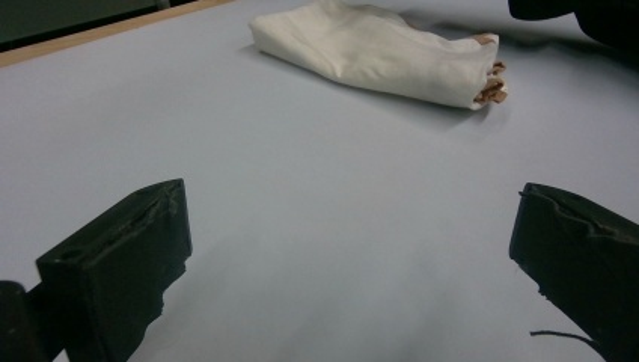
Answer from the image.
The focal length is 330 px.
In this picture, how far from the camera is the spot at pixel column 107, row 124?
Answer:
It's about 23.0 centimeters away.
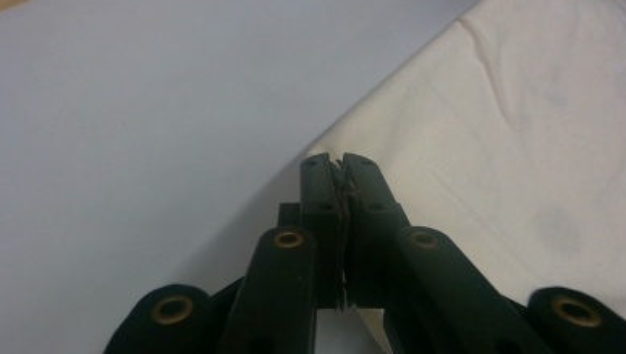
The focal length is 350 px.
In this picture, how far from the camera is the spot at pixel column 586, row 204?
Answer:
It's about 16.5 centimeters away.
